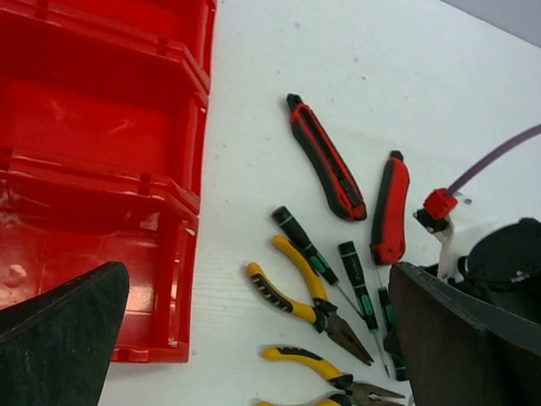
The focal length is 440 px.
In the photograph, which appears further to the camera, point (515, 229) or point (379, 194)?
point (379, 194)

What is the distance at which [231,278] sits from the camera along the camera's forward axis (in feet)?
1.307

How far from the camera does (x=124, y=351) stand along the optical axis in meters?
0.269

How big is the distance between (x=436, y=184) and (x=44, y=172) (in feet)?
1.496

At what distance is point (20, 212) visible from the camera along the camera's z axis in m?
0.328

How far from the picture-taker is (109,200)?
1.022 feet

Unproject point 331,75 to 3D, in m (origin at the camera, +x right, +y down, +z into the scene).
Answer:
(0.075, -0.156, 0.541)

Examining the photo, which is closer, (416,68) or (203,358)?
(203,358)

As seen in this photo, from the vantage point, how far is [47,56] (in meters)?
0.344

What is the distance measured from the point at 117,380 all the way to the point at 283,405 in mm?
146

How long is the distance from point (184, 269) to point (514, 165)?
1.783ft

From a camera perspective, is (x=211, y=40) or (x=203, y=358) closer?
(x=203, y=358)

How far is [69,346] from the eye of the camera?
0.107m

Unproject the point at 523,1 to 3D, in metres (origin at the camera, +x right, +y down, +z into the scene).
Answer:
(0.416, -0.330, 0.719)

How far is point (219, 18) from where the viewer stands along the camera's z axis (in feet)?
1.609

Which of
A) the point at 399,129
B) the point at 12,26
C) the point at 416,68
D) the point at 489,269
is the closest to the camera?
the point at 489,269

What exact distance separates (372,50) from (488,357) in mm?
568

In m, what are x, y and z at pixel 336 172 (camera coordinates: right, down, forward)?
(0.071, -0.033, 0.470)

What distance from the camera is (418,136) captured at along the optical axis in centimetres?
57.5

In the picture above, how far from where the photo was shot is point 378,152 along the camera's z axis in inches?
20.97

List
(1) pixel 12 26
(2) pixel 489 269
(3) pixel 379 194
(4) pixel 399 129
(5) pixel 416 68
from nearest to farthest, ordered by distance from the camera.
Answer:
(2) pixel 489 269 → (1) pixel 12 26 → (3) pixel 379 194 → (4) pixel 399 129 → (5) pixel 416 68

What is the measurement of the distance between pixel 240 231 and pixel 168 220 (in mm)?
88

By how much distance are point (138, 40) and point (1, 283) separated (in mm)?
211
